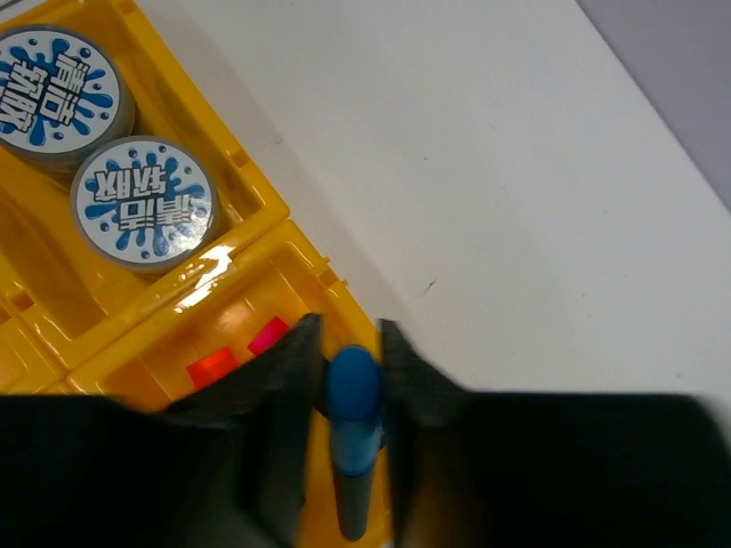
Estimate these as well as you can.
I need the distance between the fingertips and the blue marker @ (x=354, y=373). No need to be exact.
3 cm
